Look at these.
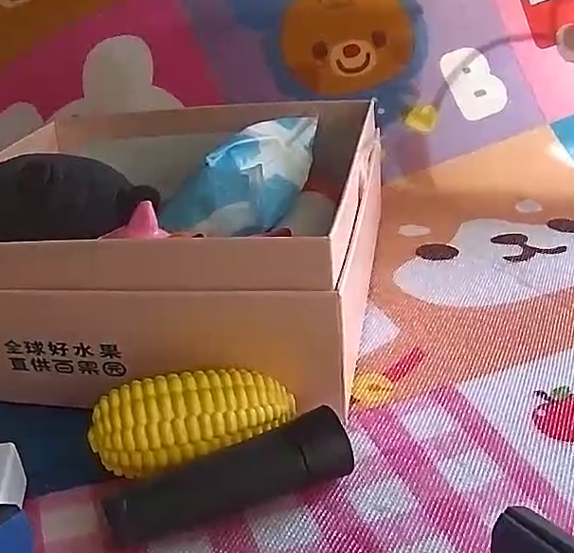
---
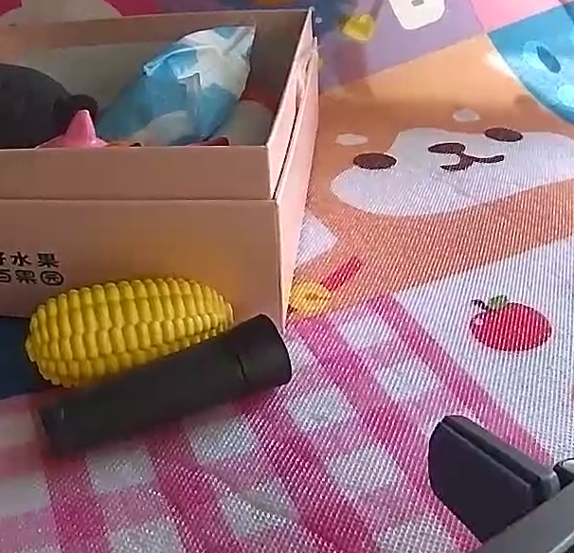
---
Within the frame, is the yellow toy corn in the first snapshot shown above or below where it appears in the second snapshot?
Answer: below
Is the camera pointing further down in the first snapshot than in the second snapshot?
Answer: no
